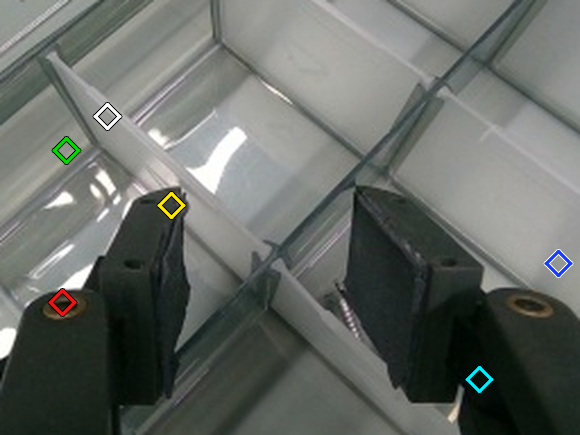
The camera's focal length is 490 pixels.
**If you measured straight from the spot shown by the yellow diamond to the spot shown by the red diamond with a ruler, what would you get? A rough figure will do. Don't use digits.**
Three centimetres.

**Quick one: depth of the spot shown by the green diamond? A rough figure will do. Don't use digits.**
Thirteen centimetres.

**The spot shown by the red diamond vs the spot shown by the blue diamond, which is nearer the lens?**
The spot shown by the red diamond.

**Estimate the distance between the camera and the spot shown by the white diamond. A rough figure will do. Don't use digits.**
Ten centimetres.

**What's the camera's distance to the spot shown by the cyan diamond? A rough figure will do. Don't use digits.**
Seven centimetres.

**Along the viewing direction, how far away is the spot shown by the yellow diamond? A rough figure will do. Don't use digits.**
Nine centimetres.

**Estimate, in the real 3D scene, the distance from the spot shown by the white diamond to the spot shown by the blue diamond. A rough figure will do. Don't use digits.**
Ten centimetres.

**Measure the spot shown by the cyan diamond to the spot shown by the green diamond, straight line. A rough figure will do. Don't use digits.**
Twelve centimetres.

